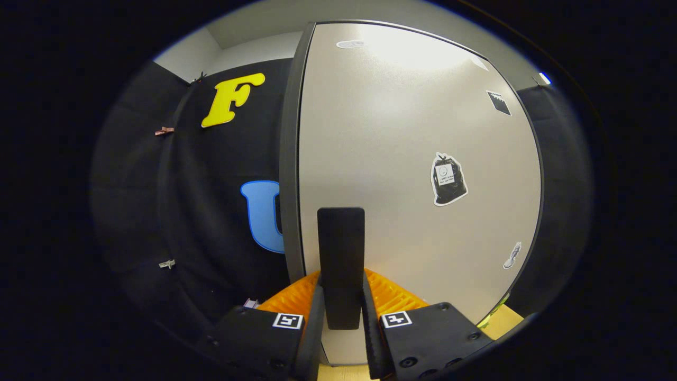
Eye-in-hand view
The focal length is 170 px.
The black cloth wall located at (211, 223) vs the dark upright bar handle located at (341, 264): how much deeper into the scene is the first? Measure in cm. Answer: 46.5
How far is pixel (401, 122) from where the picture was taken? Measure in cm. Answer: 12.5
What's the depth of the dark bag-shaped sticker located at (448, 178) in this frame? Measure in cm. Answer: 13.3
